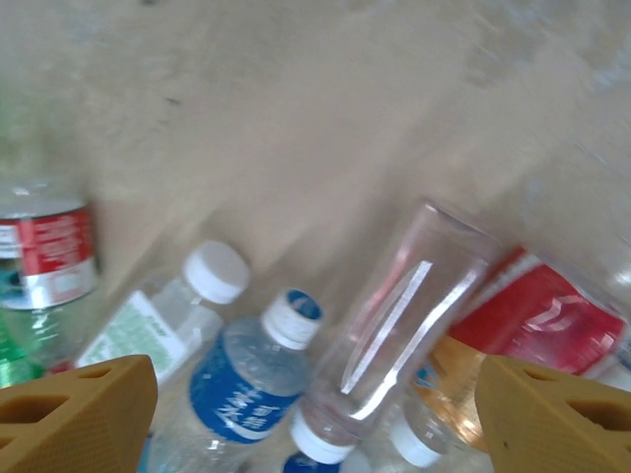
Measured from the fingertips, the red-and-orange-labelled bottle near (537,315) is 0.12 m away.
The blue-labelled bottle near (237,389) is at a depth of 0.21 m.
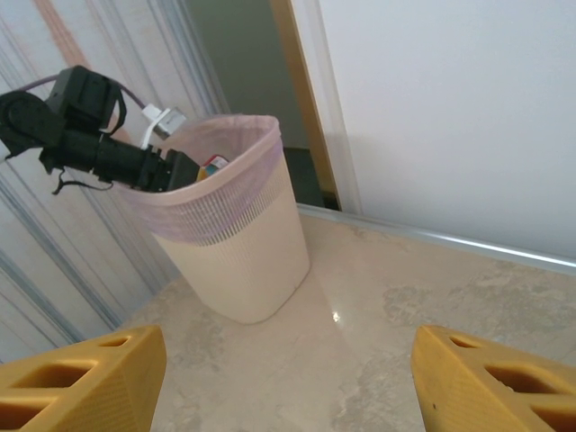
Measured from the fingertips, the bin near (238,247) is 0.45 m away.
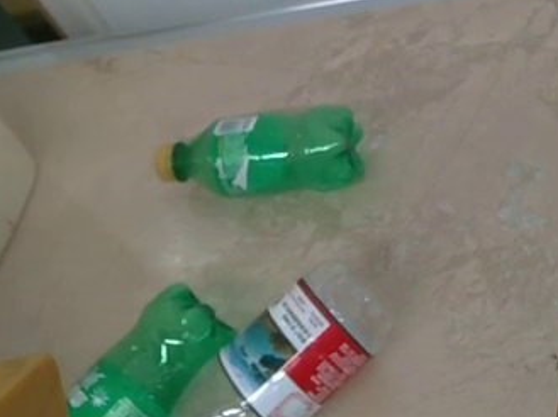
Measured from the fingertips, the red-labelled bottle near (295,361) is 0.28 m away.
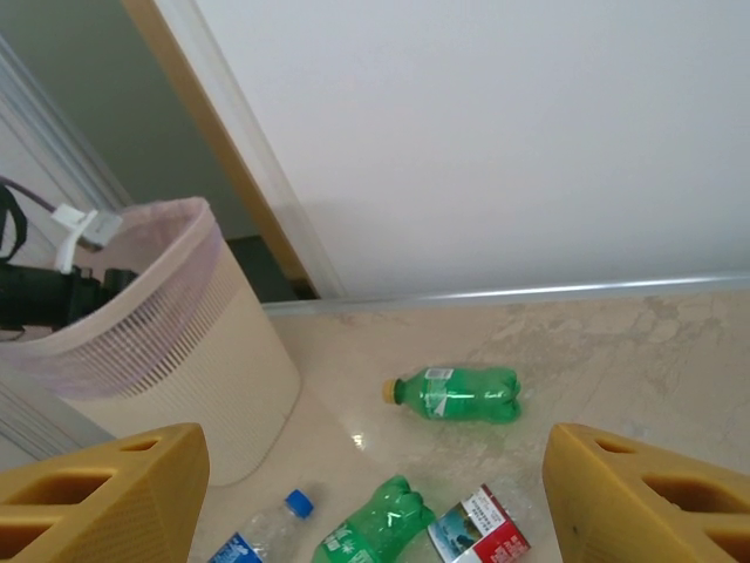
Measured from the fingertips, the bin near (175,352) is 0.44 m away.
